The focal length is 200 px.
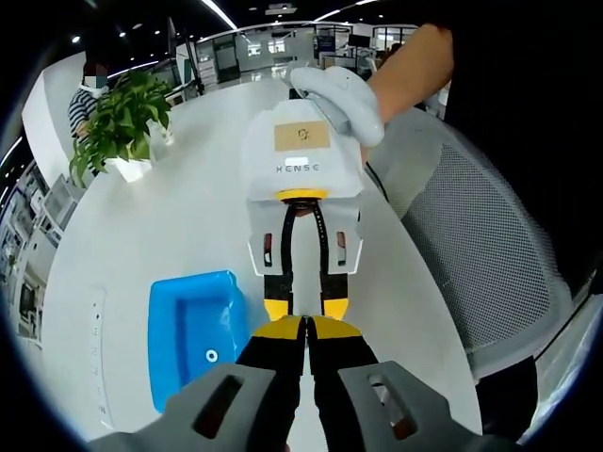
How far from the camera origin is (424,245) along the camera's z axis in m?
0.281

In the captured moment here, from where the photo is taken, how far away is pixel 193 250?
282 mm

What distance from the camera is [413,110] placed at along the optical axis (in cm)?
26.5

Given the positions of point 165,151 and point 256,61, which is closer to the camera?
point 165,151

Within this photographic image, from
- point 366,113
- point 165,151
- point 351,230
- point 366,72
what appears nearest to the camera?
point 366,113

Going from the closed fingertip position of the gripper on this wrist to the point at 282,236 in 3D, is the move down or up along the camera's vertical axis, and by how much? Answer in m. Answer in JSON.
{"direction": "up", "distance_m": 0.050}

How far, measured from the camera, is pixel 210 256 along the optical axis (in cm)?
27.4

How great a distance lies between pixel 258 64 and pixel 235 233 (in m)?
6.151

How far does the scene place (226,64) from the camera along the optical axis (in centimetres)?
398.2

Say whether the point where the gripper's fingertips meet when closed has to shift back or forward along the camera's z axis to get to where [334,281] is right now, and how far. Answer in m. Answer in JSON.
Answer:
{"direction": "forward", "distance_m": 0.039}

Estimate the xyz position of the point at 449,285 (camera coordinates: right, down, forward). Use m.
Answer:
(0.212, 0.087, 0.224)

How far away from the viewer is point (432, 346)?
0.563 feet

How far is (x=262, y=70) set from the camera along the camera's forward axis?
4286 mm

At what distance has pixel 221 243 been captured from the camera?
0.947 feet

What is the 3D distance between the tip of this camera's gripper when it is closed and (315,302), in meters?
0.116

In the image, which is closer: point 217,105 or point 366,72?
point 217,105

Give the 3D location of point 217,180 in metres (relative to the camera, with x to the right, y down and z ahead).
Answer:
(-0.190, -0.099, 0.393)

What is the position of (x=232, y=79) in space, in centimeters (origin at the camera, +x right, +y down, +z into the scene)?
(-214.1, -430.9, 437.7)

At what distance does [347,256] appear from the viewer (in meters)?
0.153

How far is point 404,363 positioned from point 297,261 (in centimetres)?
19.3

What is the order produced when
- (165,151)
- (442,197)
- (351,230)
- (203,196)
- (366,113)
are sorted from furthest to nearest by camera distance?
(165,151)
(203,196)
(442,197)
(351,230)
(366,113)

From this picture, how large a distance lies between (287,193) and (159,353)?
0.774ft

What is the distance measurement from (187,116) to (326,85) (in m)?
1.129

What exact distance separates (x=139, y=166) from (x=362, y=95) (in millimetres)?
660

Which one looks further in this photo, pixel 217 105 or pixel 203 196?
pixel 217 105

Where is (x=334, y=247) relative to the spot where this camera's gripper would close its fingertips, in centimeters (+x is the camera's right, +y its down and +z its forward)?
(1.9, -4.2, 3.7)

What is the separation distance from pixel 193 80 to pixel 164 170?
1501mm
